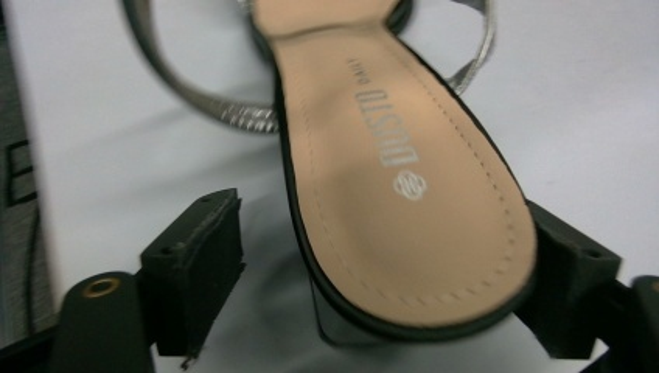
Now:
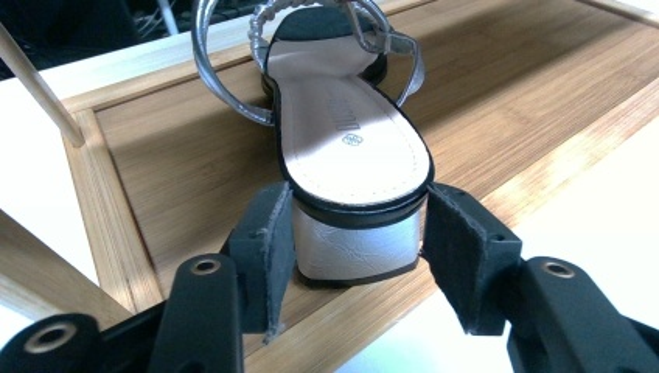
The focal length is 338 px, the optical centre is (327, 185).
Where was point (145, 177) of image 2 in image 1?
out of view
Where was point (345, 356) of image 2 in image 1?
out of view
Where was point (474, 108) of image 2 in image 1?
out of view
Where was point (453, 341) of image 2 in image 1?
out of view
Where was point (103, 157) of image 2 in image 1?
out of view
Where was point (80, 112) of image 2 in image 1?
out of view
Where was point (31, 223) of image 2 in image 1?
out of view
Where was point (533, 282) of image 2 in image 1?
on the gripper
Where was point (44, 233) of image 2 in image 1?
out of view
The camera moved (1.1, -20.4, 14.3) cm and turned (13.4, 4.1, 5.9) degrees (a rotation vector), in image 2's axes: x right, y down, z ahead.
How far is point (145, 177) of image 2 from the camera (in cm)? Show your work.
Match in image 1: out of view, so can't triangulate
Estimated depth ≈ 18.3 cm
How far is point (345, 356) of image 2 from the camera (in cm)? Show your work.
Match in image 1: out of view, so can't triangulate
Estimated depth ≈ 12.7 cm
